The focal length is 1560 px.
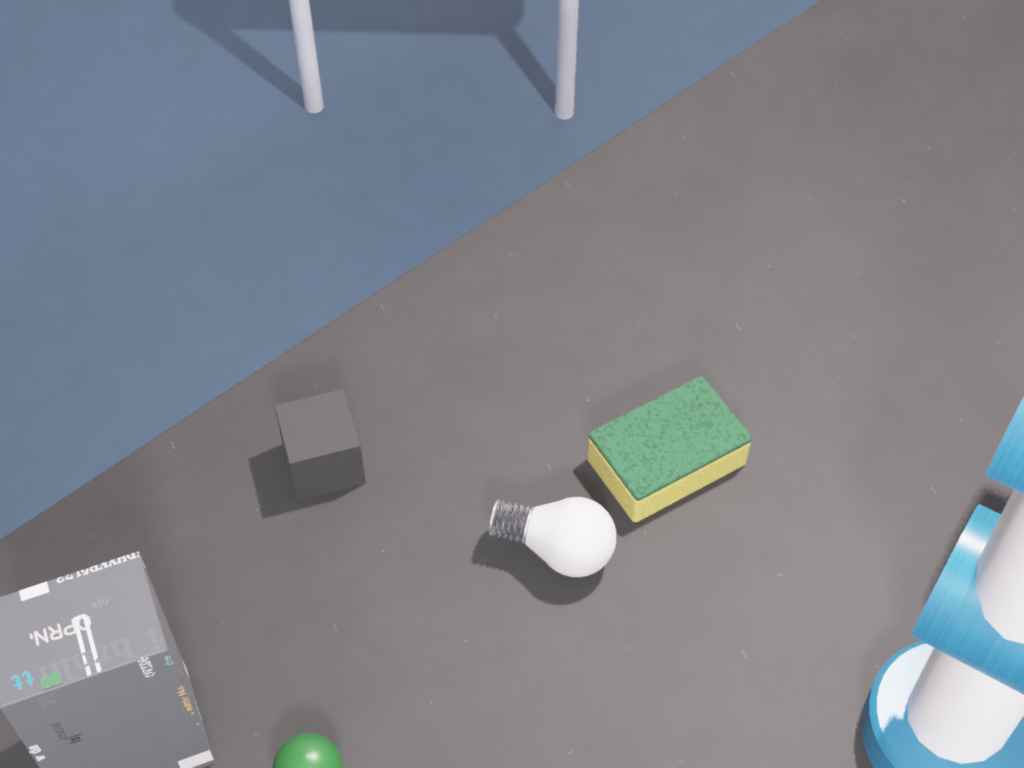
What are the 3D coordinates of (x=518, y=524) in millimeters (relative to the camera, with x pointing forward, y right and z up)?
(1033, 4, -93)

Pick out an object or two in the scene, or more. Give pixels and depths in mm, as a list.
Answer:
- bulb (560, 533): 1013 mm

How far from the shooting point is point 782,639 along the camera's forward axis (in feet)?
3.353

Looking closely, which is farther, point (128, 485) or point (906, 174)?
point (906, 174)

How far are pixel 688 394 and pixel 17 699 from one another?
19.51 inches

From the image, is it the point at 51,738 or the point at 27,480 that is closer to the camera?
the point at 51,738

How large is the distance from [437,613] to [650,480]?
6.62 inches

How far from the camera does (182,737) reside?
0.928 m

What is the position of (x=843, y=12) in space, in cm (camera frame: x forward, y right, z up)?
(136.7, 29.1, 32.6)

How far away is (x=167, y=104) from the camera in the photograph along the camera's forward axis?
7.779 ft

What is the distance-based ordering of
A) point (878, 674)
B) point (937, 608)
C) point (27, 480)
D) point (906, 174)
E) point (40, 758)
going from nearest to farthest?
point (937, 608) → point (40, 758) → point (878, 674) → point (906, 174) → point (27, 480)

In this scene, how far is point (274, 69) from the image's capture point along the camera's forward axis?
2.414 m

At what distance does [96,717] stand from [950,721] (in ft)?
1.597

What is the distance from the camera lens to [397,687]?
1.003 meters

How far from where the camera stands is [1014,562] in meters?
0.744

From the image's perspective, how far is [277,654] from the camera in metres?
1.016

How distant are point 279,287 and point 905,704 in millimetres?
1375

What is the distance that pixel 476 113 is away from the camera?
2.361m
